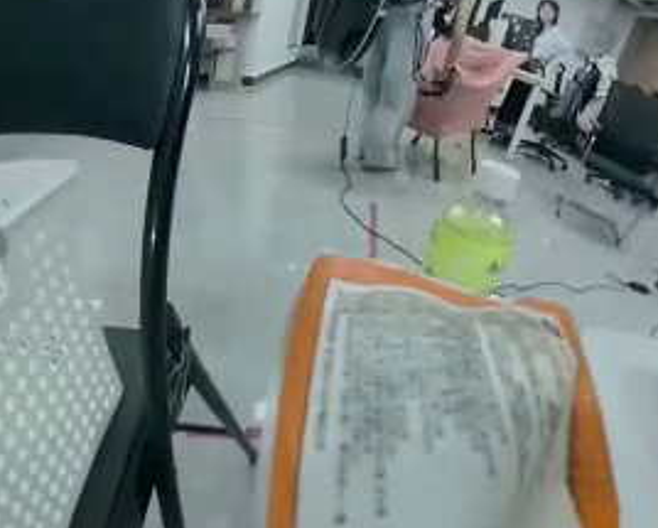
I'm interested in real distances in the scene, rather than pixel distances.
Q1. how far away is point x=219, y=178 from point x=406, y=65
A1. roughly 40.9 in

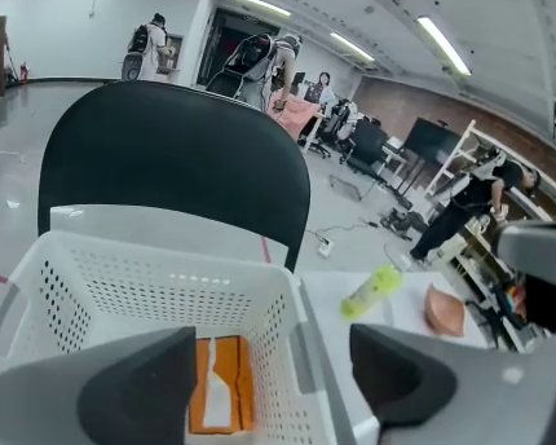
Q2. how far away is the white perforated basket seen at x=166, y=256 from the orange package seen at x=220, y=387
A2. roughly 10.8 in

